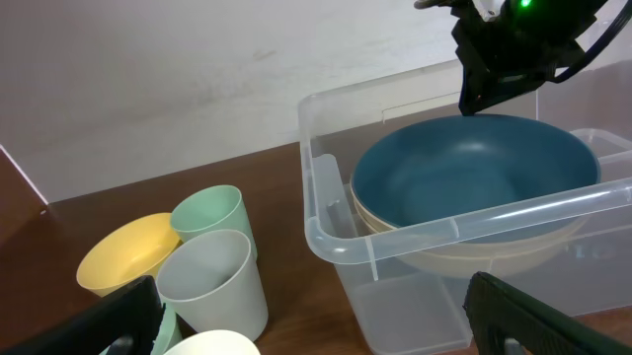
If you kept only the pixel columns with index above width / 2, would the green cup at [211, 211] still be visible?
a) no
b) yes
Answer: a)
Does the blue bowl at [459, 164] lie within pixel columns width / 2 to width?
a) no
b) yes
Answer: b)
